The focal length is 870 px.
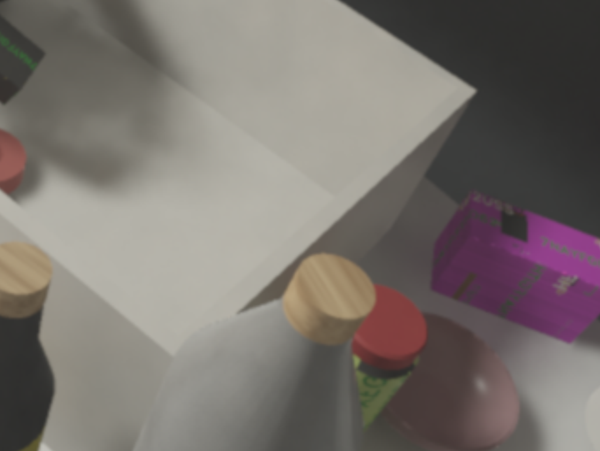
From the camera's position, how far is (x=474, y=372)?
73.2cm

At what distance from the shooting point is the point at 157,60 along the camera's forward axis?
2.902 ft

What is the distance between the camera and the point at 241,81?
84.1cm

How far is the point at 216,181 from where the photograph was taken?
2.634 ft

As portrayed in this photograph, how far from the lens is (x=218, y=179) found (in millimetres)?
805

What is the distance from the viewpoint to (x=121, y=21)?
34.84 inches

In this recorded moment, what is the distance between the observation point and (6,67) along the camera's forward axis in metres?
0.651

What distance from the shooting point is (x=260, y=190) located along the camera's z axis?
2.676 feet

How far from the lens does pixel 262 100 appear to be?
33.02 inches
